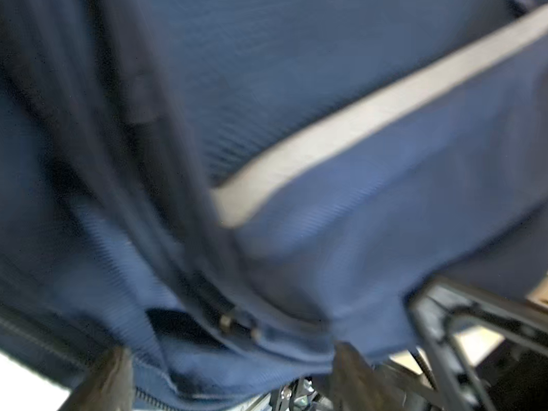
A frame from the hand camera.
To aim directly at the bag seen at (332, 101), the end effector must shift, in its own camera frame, up.
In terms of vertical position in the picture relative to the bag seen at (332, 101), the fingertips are further down.
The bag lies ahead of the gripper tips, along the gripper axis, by 23 mm.
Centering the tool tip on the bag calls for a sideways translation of 26 mm to the right.
